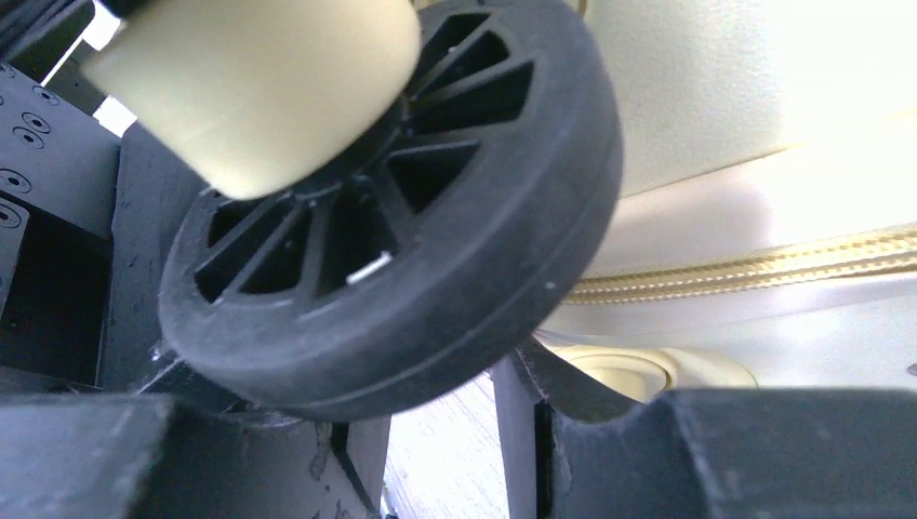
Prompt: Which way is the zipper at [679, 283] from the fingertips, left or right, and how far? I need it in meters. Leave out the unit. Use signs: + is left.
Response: -0.064

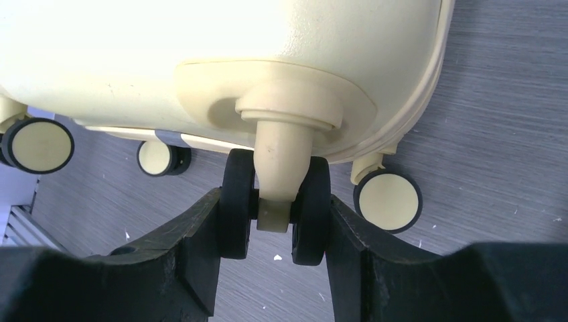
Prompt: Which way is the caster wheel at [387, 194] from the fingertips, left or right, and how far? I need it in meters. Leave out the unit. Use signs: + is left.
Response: -0.097

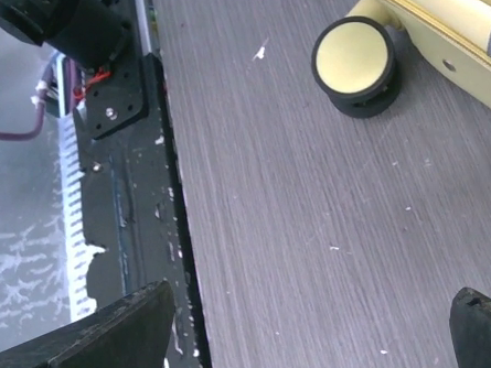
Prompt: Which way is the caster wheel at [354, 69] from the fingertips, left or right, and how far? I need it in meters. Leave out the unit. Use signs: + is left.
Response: -0.027

